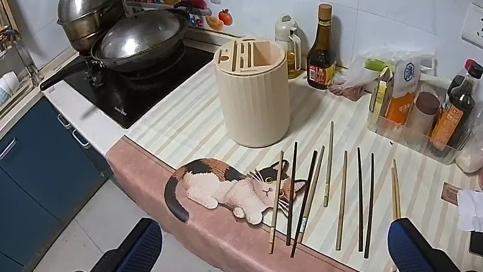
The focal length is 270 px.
To hide the wok, which half of the photo should you cover, the right or left? Format: JSON
Answer: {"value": "left"}
From the camera, which is not to the right of the other, the wok or the dark sauce bottle at (320, 50)? Format: JSON
Answer: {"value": "the wok"}
